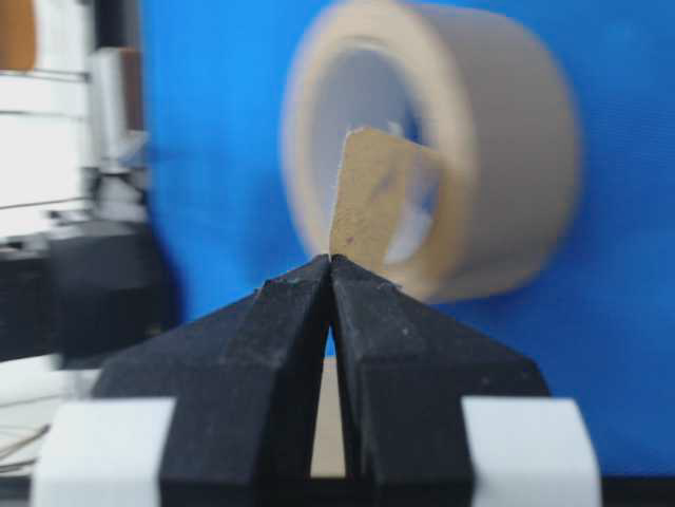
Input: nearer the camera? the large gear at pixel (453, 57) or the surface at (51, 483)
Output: not visible
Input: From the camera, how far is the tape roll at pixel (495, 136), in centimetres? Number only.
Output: 19.9
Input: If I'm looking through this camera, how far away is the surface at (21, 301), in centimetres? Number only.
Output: 54.6
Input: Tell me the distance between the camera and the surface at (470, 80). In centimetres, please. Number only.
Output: 19.4
